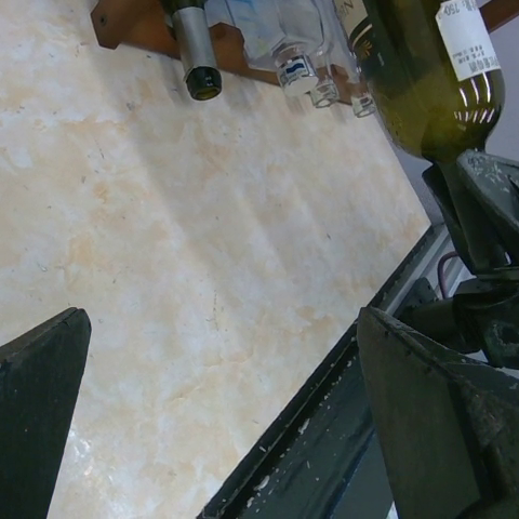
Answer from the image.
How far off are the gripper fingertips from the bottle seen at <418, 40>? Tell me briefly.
Something like 227 millimeters.
